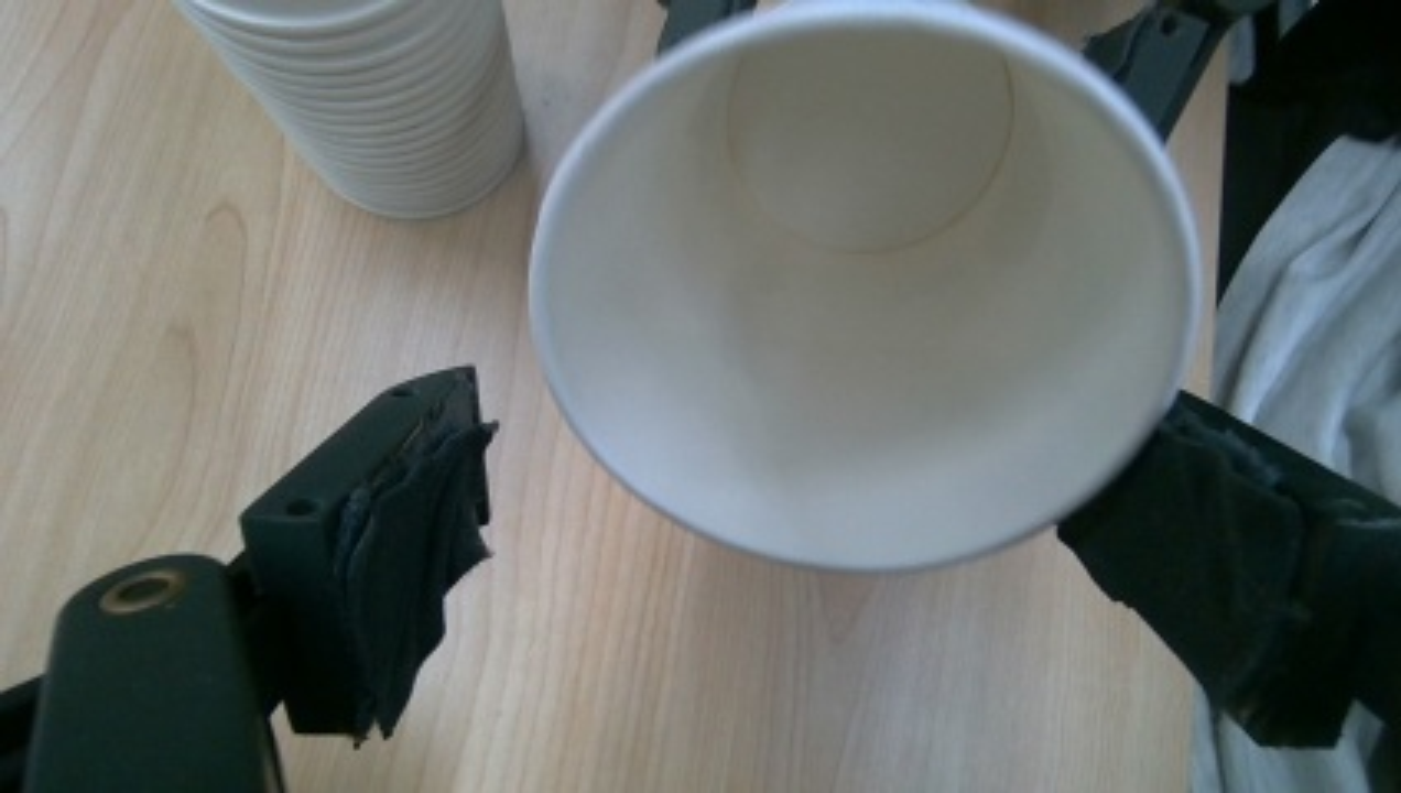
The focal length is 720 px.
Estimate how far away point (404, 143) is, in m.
0.195
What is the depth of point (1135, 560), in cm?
8.3
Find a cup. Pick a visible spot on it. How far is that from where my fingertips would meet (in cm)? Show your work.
Where the fingertips would meet: pixel (760, 444), depth ≈ 11.4 cm
Cup: pixel (867, 282), depth ≈ 13.7 cm
Ahead = object depth − fingertip depth = 13.7 − 11.4 = 2.3 cm
Right of the fingertips ≈ 2.2 cm
Down from the fingertips ≈ -2.9 cm
Straight-line distance = √(ahead² + right² + down²) = √(2.3² + 2.2² + (-2.9)²) = 4.3 cm
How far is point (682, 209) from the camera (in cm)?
12.0
